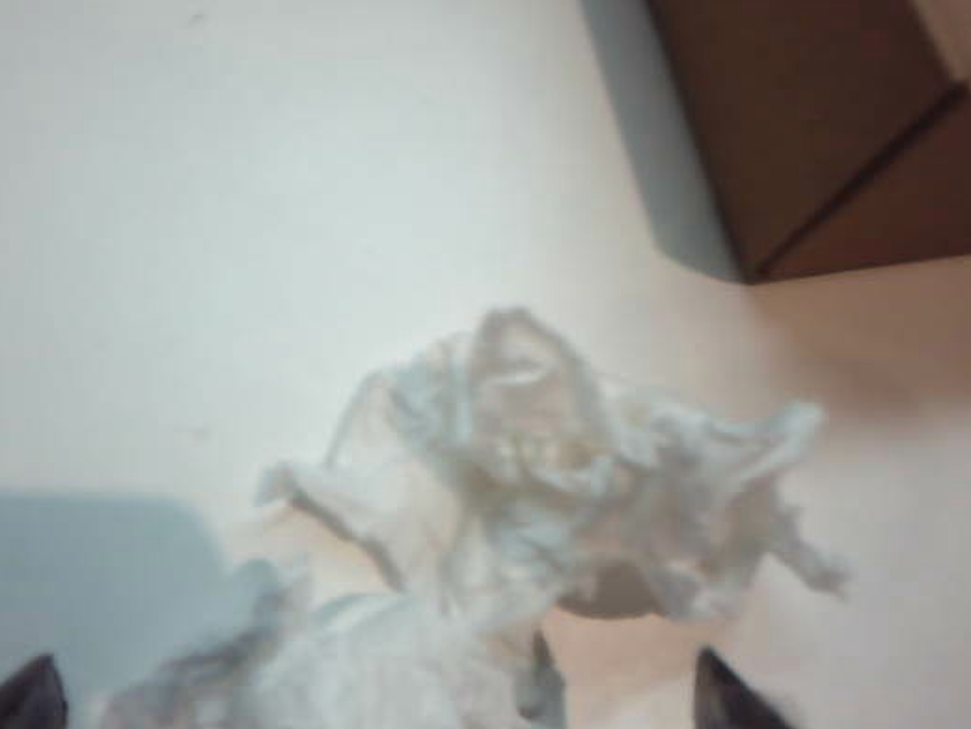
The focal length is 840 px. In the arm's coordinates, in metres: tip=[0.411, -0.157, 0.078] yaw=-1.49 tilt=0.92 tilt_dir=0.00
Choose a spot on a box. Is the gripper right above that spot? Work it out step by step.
Box: at (848, 36)
Spot straight below the gripper: (371, 687)
Gap right in the picture: about 0.065 m
Gap up in the picture: about 0.093 m
Picture right, in the arm's axes = (cos(yaw), sin(yaw)) = (cos(-1.49), sin(-1.49)) = (0.081, -0.997)
Picture up, in the arm's axes = (-sin(yaw), cos(yaw)) = (0.997, 0.081)
Move = gap right * picture right + gap up * picture up = 0.065 * (0.081, -0.997) + 0.093 * (0.997, 0.081) = (0.098, -0.057) m
Goal = tip + move = (0.411, -0.157) + (0.098, -0.057) = (0.509, -0.214) m
Distance to move = sqrt(0.098^2 + (-0.057)^2) = 0.113 m
Lined up (within 0.02 m)? 0.113 >= 0.02, so no
